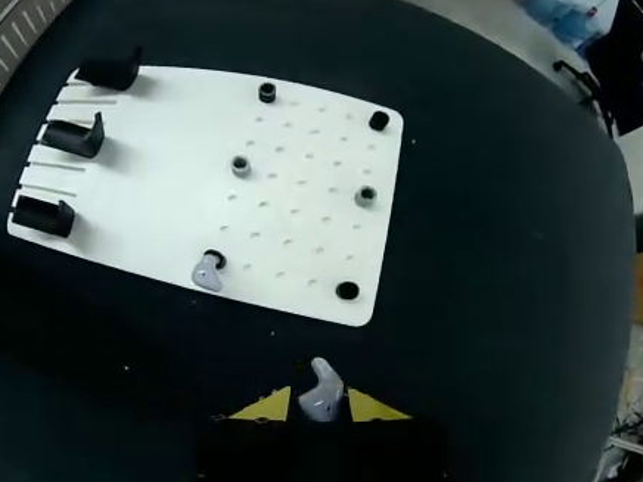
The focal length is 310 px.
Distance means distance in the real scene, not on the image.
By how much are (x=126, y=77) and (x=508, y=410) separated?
400 millimetres

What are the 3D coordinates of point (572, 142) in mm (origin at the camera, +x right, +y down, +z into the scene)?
(295, -127, 267)

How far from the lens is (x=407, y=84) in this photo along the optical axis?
236 millimetres

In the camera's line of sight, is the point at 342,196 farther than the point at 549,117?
No

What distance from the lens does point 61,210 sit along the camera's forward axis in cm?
13.7

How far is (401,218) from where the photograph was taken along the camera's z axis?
0.690ft

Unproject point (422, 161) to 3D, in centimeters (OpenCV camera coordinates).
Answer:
(7.6, -6.1, 22.2)

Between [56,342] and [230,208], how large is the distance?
0.170 m

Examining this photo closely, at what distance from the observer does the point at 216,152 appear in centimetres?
19.2

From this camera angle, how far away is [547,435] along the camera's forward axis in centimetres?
19.7

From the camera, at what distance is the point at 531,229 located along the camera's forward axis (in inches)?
9.00

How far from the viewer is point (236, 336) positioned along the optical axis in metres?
0.181

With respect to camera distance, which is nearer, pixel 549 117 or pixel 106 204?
pixel 106 204

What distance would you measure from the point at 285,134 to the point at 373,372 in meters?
0.169

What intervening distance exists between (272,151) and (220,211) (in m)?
0.052

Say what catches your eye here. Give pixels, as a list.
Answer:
- small pale earbud [320,386]

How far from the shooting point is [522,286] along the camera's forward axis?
217mm

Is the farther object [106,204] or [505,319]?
[505,319]
